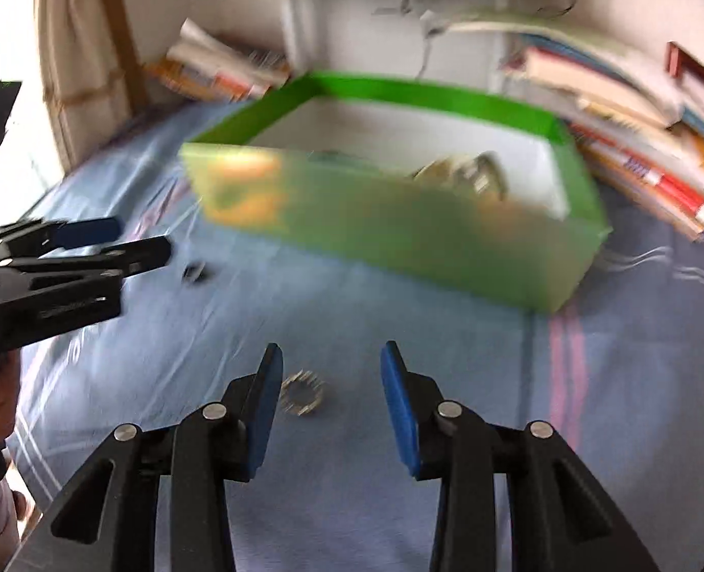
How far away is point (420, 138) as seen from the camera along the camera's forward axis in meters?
0.304

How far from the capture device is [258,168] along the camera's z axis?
0.173m

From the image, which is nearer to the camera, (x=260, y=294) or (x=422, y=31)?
(x=260, y=294)

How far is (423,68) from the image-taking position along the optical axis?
0.445 meters

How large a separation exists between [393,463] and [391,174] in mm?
137

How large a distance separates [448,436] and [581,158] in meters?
0.346

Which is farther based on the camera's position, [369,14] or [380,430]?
[369,14]

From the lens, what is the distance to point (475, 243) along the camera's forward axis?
6.11 inches

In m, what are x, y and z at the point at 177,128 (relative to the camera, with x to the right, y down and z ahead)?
(-0.284, -0.257, 0.409)

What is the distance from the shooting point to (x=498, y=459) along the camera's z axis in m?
0.065

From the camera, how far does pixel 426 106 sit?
0.931 ft

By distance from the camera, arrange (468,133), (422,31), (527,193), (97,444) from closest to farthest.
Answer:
(97,444) → (527,193) → (468,133) → (422,31)

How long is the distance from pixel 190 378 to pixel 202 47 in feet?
1.679

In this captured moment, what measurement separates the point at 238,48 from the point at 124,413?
0.597m

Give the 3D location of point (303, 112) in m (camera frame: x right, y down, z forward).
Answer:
(-0.052, -0.195, 0.312)

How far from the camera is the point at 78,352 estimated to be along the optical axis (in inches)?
6.32

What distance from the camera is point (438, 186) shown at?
0.139m

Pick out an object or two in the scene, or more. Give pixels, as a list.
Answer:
- stacked books [644, 144]
